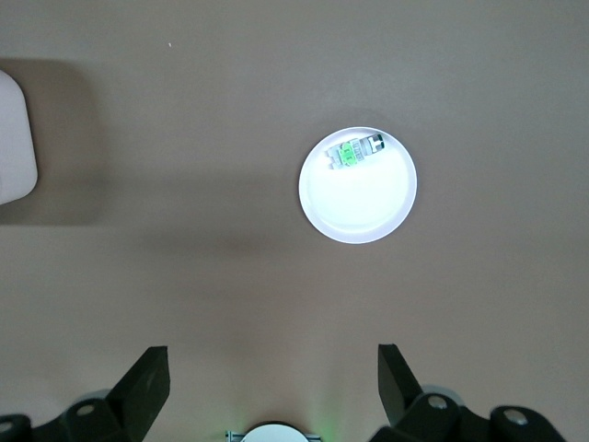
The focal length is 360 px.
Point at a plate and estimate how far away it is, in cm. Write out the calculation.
Position in the image: (356, 203)
Edges: (299, 185), (416, 185)
Size in the image = 416 − 299 = 117 px
Actual size ≈ 18.5 cm
Distance = focal length × actual size / size in the image = 360 × 18.5 / 117 = 56.9 cm
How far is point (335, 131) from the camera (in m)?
0.553
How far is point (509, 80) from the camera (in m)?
0.531
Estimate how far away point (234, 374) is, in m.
0.664
